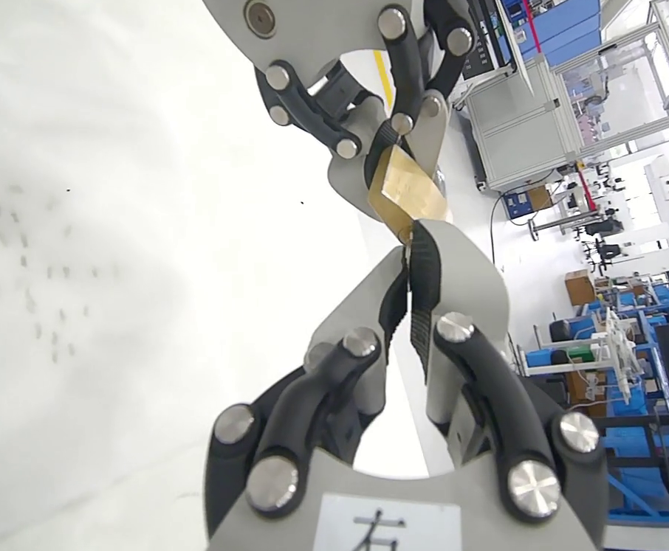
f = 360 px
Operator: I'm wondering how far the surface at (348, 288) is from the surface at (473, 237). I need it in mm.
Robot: 2632 millimetres.
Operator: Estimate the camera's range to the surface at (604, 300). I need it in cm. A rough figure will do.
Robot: 471 centimetres.
